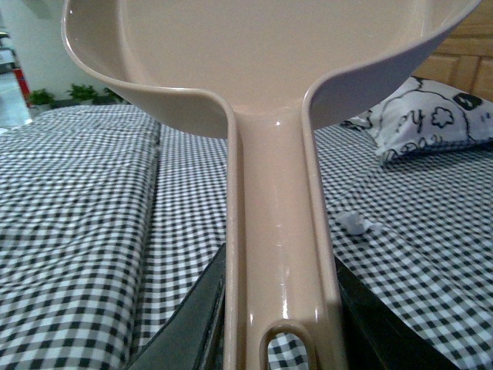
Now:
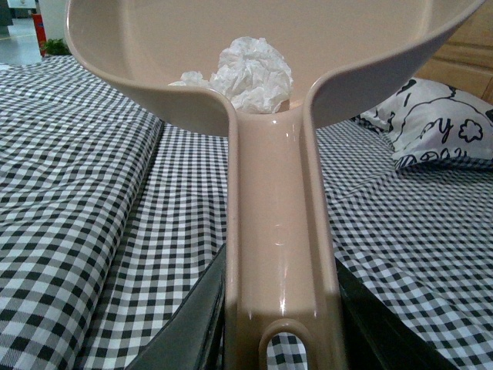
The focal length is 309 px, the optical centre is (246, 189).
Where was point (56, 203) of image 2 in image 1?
[79, 256]
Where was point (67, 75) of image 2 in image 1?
[61, 129]
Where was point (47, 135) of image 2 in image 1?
[56, 193]
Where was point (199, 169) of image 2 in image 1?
[198, 198]
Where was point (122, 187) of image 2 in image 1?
[133, 230]
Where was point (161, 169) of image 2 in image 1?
[164, 204]
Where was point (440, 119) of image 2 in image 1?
[412, 111]
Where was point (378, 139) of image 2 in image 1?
[361, 137]
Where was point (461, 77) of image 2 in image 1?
[425, 66]
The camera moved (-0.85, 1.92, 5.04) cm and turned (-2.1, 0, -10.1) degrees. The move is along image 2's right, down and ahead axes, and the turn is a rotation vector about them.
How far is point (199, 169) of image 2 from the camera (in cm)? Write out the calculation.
Same point in image 1: (198, 198)
Lens distortion: small
With the camera's turn undone = (198, 198) rotated by (2.1, 0, 10.1) degrees = (198, 178)
Disparity in y = 178 - 169 = 9 px, too small to triangulate
Depth ≈ 71.1 cm
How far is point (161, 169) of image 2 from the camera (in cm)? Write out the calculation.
Same point in image 1: (164, 204)
Lens distortion: small
With the camera's turn undone = (164, 204) rotated by (2.1, 0, 10.1) degrees = (164, 178)
Disparity in y = 178 - 169 = 9 px, too small to triangulate
Depth ≈ 69.3 cm
